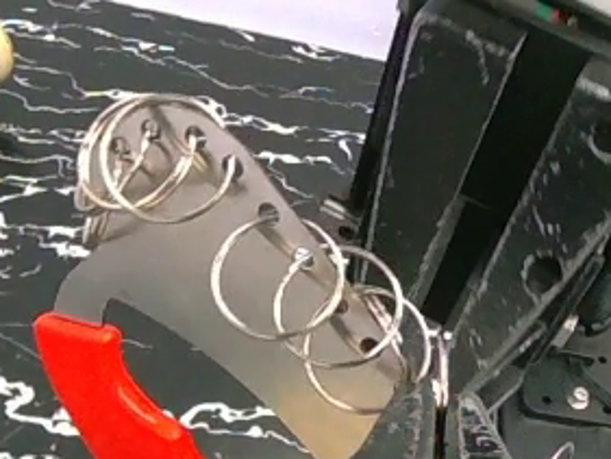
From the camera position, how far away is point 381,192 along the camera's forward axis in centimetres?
18.6

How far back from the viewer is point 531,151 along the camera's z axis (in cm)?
18.6

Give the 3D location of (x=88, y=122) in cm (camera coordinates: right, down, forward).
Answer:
(-15.2, -7.5, 65.3)

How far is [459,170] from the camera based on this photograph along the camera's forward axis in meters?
0.178

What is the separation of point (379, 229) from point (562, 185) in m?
0.041

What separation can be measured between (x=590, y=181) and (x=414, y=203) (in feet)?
0.125

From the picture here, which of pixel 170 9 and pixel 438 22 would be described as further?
pixel 170 9

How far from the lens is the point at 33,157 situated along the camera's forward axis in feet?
2.033

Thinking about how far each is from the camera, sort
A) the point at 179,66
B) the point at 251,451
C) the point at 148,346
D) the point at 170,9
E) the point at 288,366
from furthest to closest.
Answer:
the point at 170,9, the point at 179,66, the point at 148,346, the point at 251,451, the point at 288,366

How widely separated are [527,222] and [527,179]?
1.8cm

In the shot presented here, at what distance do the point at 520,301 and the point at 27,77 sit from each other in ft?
1.880

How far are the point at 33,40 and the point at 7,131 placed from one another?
0.365 feet

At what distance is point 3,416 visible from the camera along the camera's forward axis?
475 millimetres

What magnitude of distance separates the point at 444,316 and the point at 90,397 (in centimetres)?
8.0

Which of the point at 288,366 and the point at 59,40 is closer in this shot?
the point at 288,366

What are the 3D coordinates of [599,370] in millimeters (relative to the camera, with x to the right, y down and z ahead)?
(192, 92, 530)

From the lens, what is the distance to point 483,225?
0.196 meters

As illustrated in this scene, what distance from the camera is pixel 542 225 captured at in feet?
0.572

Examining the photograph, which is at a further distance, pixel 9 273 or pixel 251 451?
pixel 9 273

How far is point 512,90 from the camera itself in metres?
0.181

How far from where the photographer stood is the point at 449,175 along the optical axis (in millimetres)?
180

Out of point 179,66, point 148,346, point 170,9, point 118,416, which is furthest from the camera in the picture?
point 170,9

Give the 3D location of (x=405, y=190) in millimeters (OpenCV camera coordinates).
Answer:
(22, -8, 184)
